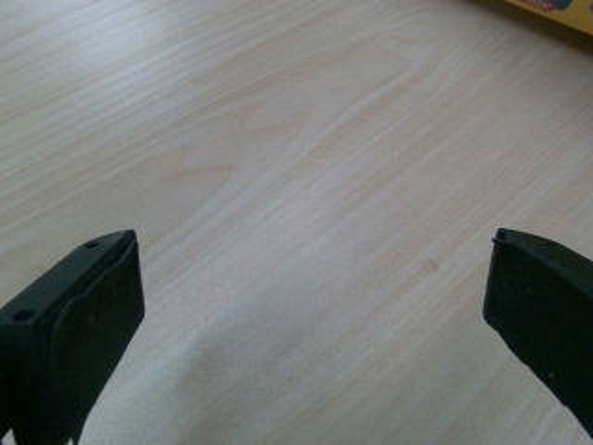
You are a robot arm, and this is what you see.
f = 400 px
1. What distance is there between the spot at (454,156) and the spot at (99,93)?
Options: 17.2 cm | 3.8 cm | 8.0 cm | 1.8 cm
17.2 cm
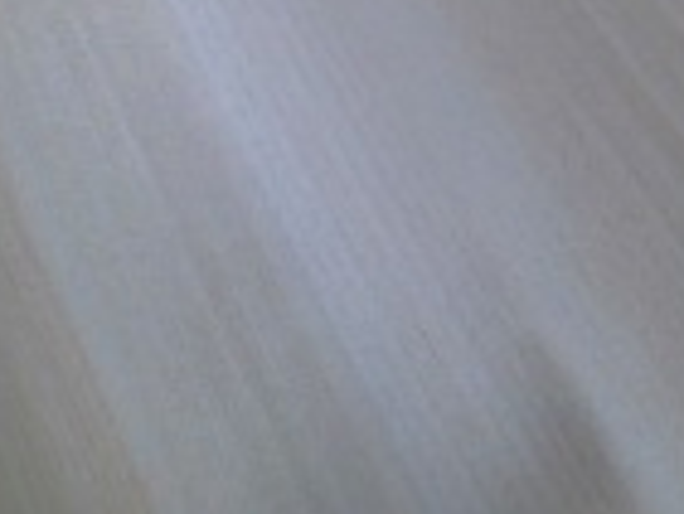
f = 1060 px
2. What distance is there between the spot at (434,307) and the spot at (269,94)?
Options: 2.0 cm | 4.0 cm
4.0 cm
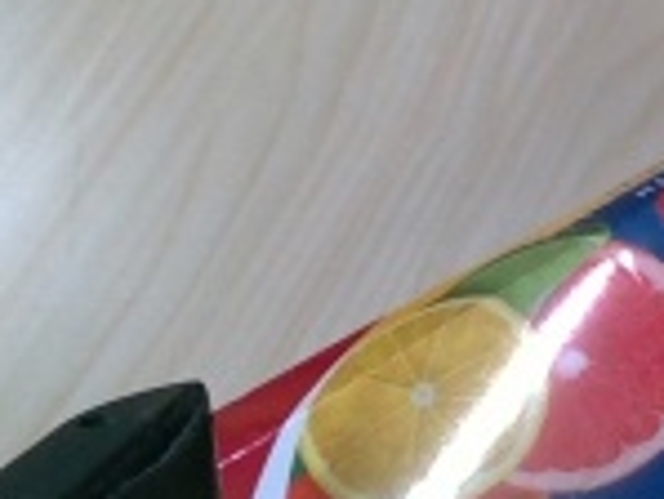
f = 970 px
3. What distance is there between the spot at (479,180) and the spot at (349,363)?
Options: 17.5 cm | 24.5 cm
17.5 cm
